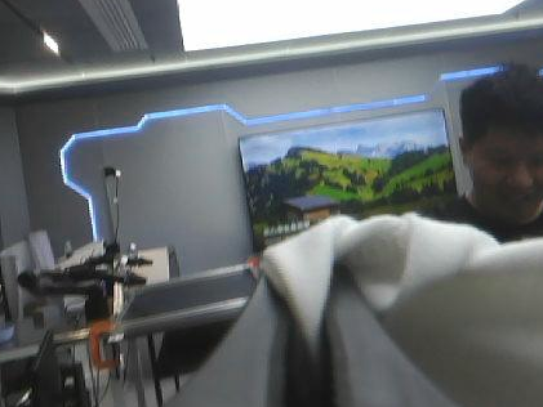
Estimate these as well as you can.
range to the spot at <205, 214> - 5.4 m
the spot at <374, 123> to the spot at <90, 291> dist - 2.9 m
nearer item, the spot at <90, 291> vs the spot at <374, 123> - the spot at <90, 291>
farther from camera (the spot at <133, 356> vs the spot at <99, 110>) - the spot at <99, 110>
